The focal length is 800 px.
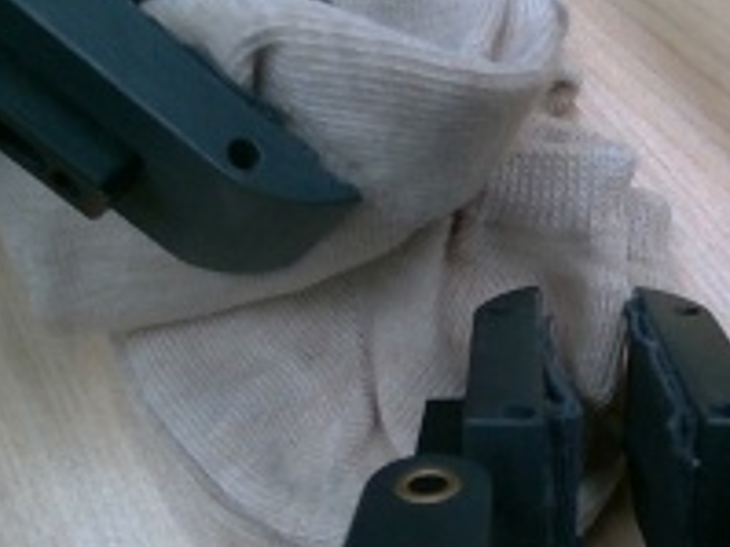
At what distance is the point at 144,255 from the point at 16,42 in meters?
0.035

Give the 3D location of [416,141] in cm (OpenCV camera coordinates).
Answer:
(0.6, -1.4, 8.4)

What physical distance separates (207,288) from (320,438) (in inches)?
0.98

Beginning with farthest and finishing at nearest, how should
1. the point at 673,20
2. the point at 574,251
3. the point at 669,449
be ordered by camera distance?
the point at 673,20 > the point at 574,251 > the point at 669,449

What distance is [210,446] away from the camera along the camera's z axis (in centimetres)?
11.4

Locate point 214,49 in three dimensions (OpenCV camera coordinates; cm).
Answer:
(-1.4, -2.1, 8.0)

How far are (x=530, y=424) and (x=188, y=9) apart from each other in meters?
0.050

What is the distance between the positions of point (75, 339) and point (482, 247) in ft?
0.213

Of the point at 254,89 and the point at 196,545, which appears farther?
the point at 196,545

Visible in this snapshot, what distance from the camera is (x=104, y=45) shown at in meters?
0.074

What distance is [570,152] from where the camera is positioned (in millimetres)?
101

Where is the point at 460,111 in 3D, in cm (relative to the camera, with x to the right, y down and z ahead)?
(1.0, -1.7, 8.2)

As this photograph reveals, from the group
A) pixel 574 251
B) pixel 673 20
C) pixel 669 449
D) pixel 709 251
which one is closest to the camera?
pixel 669 449

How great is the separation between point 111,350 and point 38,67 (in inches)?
2.32

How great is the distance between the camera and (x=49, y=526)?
0.380ft

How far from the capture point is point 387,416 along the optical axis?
0.101 meters

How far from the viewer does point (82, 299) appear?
112 millimetres

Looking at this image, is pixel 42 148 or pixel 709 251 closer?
pixel 42 148

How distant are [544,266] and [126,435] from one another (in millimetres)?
64

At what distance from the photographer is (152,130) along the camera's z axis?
0.075m

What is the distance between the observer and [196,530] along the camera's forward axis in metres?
0.112

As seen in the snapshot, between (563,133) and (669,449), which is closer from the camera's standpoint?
(669,449)

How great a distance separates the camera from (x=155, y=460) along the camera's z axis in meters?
0.118
